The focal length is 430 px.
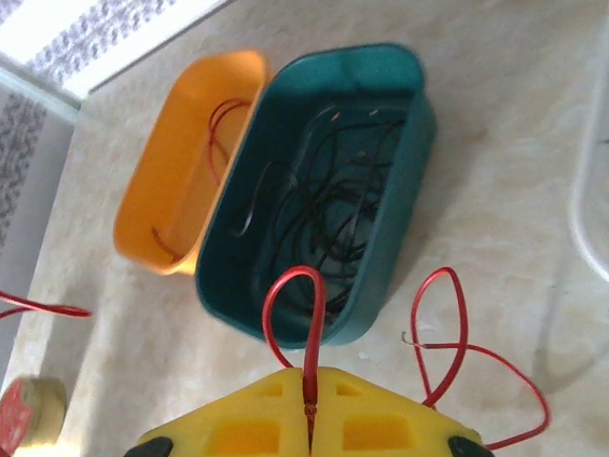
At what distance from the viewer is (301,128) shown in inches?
16.74

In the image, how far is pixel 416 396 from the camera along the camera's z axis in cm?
29.1

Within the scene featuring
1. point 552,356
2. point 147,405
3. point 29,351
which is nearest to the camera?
point 552,356

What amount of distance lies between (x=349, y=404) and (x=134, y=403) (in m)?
0.45

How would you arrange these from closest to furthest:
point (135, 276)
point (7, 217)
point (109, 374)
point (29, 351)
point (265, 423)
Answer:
point (265, 423)
point (109, 374)
point (135, 276)
point (29, 351)
point (7, 217)

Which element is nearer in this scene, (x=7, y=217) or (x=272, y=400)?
(x=272, y=400)

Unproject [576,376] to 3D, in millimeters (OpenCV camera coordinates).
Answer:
(158, 86, 244)

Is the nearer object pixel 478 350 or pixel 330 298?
pixel 478 350

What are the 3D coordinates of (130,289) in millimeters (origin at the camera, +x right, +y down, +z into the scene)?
(-217, 76, 526)

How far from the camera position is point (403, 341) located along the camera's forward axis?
0.31 metres

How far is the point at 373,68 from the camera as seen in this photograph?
35.5 cm

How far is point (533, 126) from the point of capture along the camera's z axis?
0.31 metres

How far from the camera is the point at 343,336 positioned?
0.968 feet

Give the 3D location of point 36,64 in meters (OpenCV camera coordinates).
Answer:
(-0.500, -0.306, 0.782)

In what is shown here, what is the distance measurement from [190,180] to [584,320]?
0.43 m

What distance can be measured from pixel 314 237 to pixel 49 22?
63.6 cm

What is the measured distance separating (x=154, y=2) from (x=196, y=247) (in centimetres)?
47.7

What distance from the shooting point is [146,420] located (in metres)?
0.43

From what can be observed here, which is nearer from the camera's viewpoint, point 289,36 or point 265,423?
point 265,423

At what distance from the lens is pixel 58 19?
27.10 inches

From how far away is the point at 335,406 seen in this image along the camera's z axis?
0.239 ft

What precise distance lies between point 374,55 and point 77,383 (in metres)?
0.51

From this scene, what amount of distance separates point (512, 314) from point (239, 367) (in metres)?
0.24
